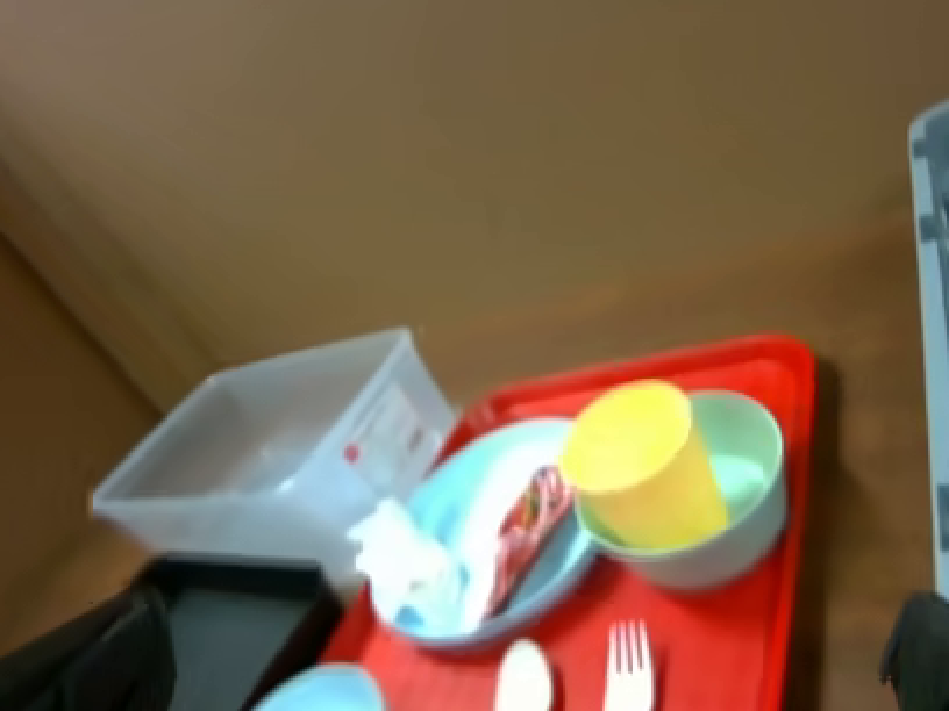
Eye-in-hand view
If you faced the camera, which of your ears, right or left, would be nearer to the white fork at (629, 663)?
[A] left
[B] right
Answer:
A
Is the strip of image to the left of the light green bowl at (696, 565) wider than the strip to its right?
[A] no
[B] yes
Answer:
B
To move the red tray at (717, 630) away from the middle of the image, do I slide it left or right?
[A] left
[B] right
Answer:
B
